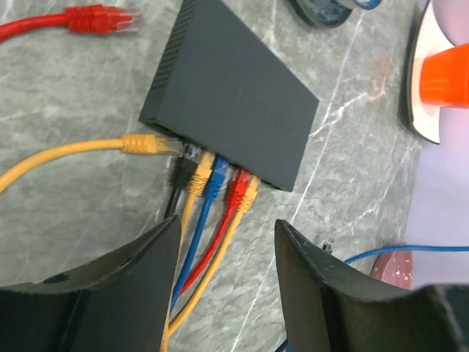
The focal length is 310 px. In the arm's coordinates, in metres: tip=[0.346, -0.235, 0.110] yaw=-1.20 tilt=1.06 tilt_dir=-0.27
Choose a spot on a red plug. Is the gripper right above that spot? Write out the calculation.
Red plug: pixel (97, 19)
Where the gripper would land: (134, 203)
Offset right in the image: about -0.029 m
Offset up in the image: about 0.109 m
Image right, in the arm's axes = (cos(yaw), sin(yaw)) = (cos(-1.20), sin(-1.20)) = (0.362, -0.932)
Image up, in the arm's axes = (-sin(yaw), cos(yaw)) = (0.932, 0.362)
Move = offset right * image right + offset up * image up = -0.029 * (0.362, -0.932) + 0.109 * (0.932, 0.362) = (0.091, 0.066) m
Target = tip + move = (0.346, -0.235) + (0.091, 0.066) = (0.437, -0.169) m
Distance to move = sqrt(0.091^2 + 0.066^2) = 0.112 m
Lined up (within 0.02 m)? 0.112 >= 0.02, so no
